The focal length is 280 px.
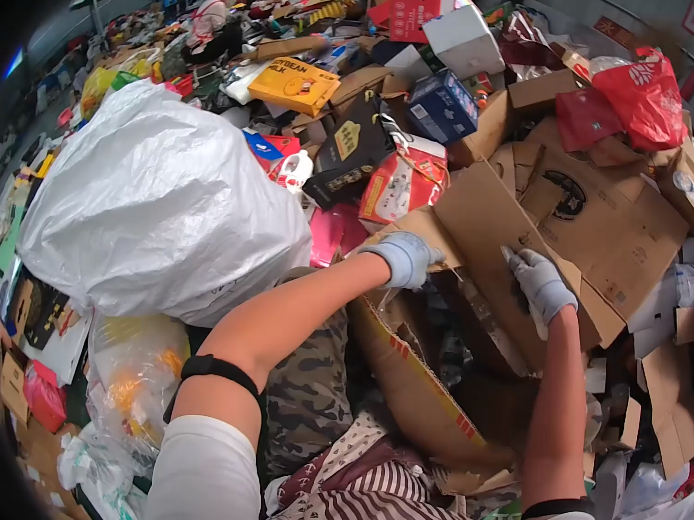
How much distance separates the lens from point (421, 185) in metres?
0.869

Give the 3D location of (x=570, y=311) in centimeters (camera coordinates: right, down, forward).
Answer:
(28.6, 6.9, 27.9)

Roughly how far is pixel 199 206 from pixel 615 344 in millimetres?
1440

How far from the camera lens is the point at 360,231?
3.448 feet

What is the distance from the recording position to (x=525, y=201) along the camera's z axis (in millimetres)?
916

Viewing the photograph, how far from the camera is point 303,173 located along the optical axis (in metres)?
1.095

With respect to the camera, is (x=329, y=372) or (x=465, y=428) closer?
(x=465, y=428)

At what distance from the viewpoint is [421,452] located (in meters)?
0.433

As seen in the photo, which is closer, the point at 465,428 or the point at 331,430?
the point at 465,428

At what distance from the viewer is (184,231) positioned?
45.8cm

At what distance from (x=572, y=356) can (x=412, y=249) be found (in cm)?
26.5

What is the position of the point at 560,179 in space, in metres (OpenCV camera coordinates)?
(0.808, -0.321, 0.833)

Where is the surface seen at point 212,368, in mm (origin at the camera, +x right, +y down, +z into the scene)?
(-127, 96, 224)

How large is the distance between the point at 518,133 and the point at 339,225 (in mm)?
957

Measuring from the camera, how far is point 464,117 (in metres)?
0.842

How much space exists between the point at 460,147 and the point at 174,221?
1006 mm

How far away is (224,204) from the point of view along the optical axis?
492 millimetres

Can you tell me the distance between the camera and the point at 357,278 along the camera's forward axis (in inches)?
13.65

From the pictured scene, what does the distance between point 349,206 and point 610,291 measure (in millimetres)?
1088

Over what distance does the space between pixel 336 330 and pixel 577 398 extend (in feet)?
1.181
